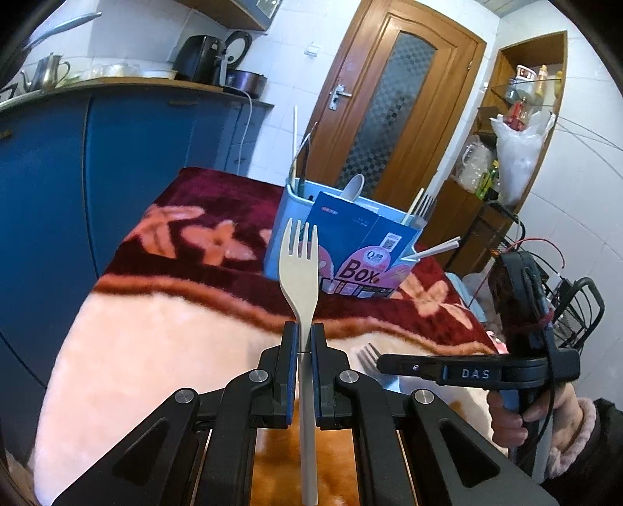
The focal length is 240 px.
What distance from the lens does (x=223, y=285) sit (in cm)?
23.7

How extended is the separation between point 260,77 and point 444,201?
1270 mm

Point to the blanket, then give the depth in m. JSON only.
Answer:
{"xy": [155, 343], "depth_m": 0.162}

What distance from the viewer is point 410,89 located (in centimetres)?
107.4

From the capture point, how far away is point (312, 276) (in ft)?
0.455

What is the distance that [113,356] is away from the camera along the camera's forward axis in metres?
0.134

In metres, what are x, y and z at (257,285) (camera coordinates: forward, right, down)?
(0.255, -0.052, 0.020)

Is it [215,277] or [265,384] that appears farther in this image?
[215,277]

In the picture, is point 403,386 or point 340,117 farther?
point 340,117

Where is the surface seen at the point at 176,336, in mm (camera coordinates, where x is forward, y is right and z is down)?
(175, -109, 58)

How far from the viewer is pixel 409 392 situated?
0.202m

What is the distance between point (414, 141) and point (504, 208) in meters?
0.961

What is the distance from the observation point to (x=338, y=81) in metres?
1.125

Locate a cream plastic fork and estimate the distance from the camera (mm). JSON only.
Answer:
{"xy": [300, 273], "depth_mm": 138}

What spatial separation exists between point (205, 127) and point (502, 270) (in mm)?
1016

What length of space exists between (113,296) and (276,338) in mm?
164

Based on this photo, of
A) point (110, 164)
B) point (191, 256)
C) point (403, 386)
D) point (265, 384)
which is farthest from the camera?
point (110, 164)

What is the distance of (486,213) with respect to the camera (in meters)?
0.683

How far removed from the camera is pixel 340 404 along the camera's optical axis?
71 mm
